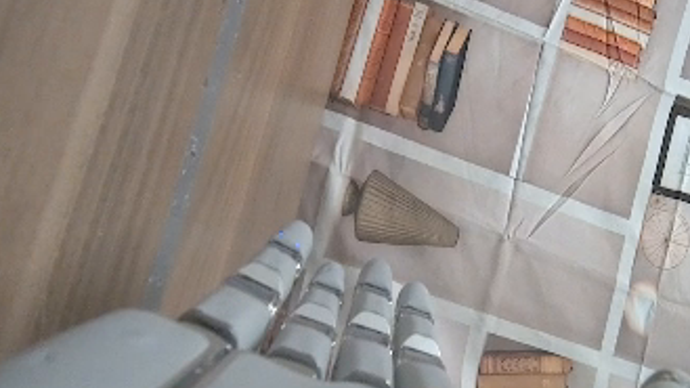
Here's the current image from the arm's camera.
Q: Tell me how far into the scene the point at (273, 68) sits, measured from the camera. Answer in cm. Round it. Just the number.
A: 36
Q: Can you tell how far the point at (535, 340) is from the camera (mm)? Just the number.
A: 493
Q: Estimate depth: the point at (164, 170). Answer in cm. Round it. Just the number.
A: 24
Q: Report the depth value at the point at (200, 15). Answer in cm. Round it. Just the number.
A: 24
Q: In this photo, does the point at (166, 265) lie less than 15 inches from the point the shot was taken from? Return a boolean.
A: true
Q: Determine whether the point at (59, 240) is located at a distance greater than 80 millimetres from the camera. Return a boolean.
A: true
